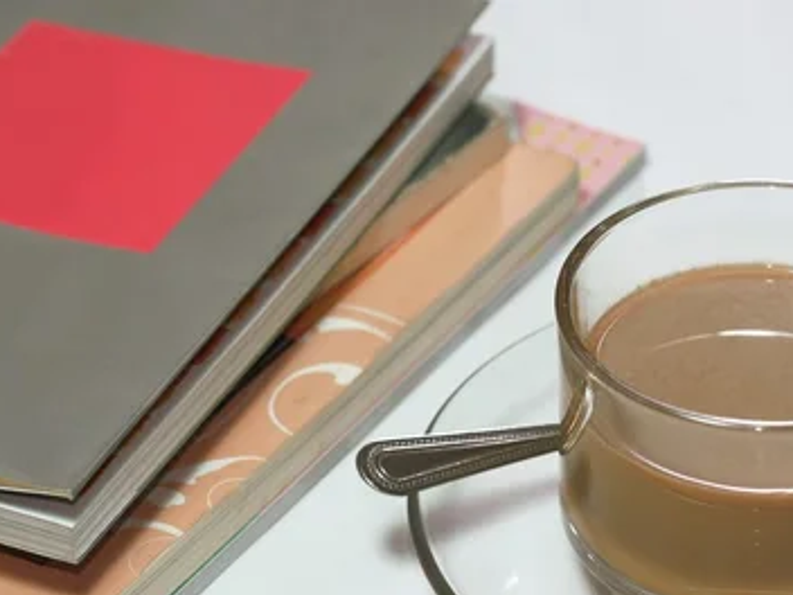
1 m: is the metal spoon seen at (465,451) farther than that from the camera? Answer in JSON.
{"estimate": false}
